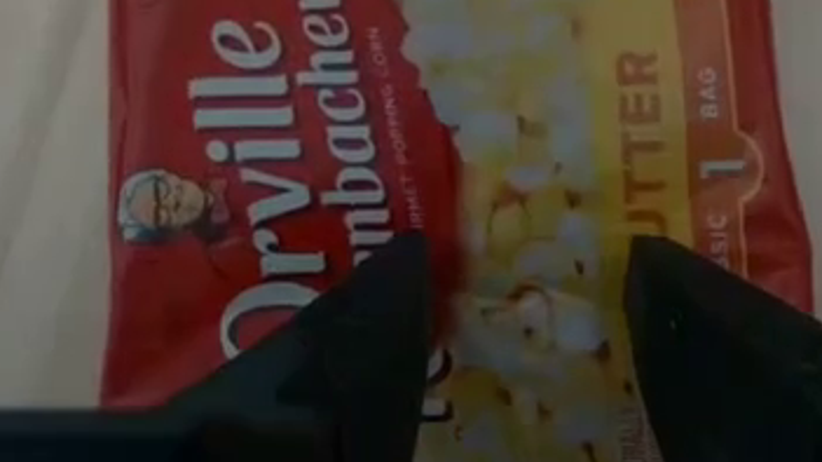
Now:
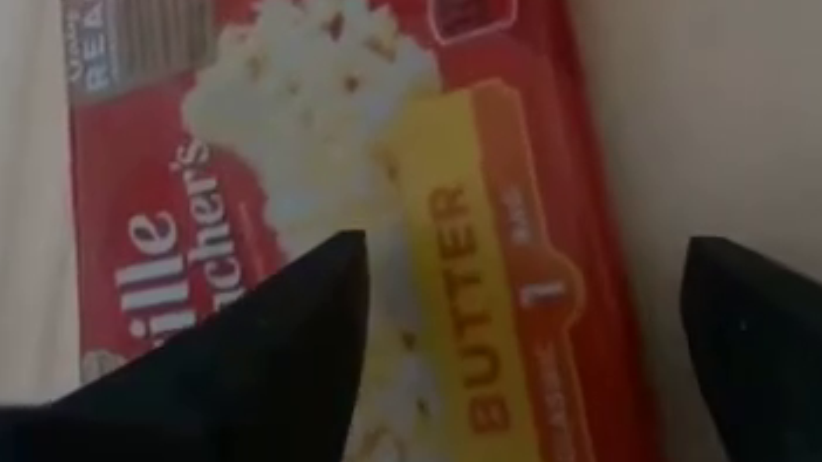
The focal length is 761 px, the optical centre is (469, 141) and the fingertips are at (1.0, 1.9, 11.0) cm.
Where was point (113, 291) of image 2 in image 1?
[183, 104]
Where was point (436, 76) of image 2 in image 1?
out of view
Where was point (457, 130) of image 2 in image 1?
[655, 1]
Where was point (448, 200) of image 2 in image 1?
[636, 66]
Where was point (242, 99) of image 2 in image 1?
out of view
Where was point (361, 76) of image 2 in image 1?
out of view
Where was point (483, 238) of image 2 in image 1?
[669, 109]
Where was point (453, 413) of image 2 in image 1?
[609, 278]
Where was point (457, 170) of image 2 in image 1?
[651, 39]
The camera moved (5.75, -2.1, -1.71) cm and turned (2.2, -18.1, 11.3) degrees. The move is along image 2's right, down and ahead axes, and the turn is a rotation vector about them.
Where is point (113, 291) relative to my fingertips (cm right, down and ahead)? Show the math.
Match in image 1: (183, 104)
Lens distortion: small
With the camera's turn undone = (183, 104) rotated by (-2.2, 18.1, -11.3) degrees = (436, 165)
Shift in x = 436 - 113 = 323 px
Pixels from centre = 436 - 469 = -33 px
Depth = (focal length × move right - pixels from centre × move ahead) / shift = (761 × 5.75 - (-33) × (-1.71)) / 323 = (4375.75 - 56.43) / 323 = 4319.32 / 323 = 13.4 cm
Right of the camera = (x - centre x) × depth / focal length = (113 - 469) × 13.4 / 761 = -6.3 cm
Down from the camera = (y - centre y) × depth / focal length = (291 - 141) × 13.4 / 761 = 2.6 cm
From the fingertips = (right, down, depth) - fingertips = (-6.3, 2.6, 13.4) - (1.0, 1.9, 11.0) = (-7.3, 0.7, 2.4) cm
Between the fingers? no
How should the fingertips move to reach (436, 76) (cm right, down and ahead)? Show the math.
Match in image 1: out of view, so can't triangulate
Depth ≈ 11.0 cm
Right of the camera = (x - centre x) × depth / focal length = (436 - 469) × 11.0 / 761 = -0.5 cm
Down from the camera = (y - centre y) × depth / focal length = (76 - 141) × 11.0 / 761 = -0.9 cm
From the fingertips = (right, down, depth) - fingertips = (-0.5, -0.9, 11.0) - (1.0, 1.9, 11.0) = (-1.5, -2.8, 0.0) cm
Between the fingers? no
